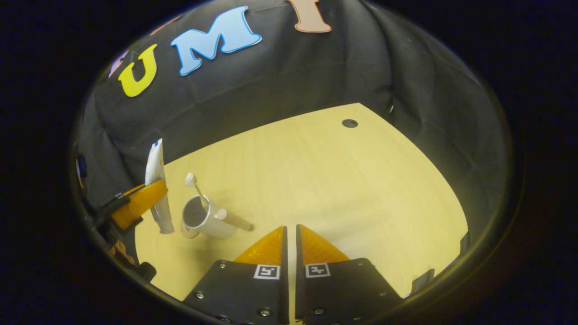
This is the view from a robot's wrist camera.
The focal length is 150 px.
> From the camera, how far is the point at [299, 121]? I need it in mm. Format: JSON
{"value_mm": 522}
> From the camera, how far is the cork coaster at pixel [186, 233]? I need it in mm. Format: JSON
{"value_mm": 314}
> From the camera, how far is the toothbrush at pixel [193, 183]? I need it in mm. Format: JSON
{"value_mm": 176}
